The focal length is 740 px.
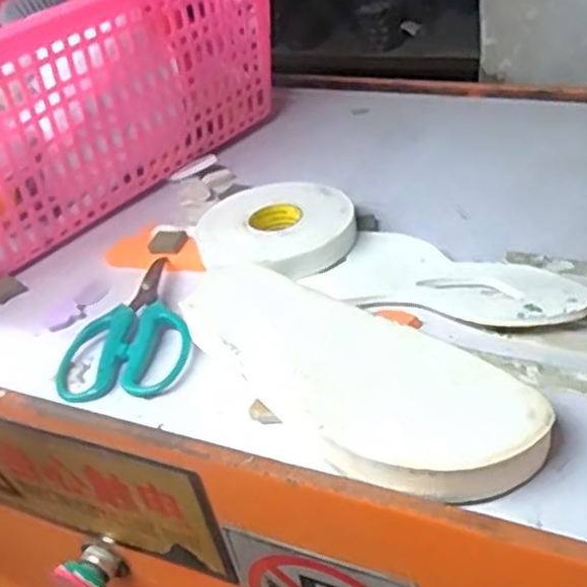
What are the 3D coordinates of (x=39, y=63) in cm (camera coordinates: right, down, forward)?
(-18.1, -16.3, 58.4)

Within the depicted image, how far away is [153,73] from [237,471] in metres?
0.40

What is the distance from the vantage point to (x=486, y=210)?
1.954 ft

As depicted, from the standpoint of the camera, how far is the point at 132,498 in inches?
18.47

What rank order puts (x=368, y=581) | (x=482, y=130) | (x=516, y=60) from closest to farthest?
(x=368, y=581), (x=482, y=130), (x=516, y=60)

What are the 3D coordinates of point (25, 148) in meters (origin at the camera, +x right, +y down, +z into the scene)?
(-0.199, -0.106, 0.600)

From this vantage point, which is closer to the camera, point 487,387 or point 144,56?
point 487,387

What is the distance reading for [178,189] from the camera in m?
0.71

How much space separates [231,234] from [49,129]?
165 mm

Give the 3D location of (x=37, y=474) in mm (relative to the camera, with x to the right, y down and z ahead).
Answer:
(-177, 127, 524)

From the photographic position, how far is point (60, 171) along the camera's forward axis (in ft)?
2.08

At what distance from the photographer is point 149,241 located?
24.26 inches

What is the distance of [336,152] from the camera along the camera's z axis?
2.404 ft

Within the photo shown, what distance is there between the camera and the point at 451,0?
2536 mm

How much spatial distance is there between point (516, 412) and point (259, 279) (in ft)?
0.70

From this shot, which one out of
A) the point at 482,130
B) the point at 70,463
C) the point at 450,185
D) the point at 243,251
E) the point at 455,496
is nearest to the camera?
the point at 455,496

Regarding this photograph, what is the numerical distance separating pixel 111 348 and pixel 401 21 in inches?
83.39

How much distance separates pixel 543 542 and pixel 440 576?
0.07 meters

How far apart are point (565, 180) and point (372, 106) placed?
0.872ft

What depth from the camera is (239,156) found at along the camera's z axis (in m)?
0.77

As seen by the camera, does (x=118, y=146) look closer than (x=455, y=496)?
No

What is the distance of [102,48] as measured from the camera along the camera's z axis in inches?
24.51

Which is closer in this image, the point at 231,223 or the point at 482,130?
the point at 231,223
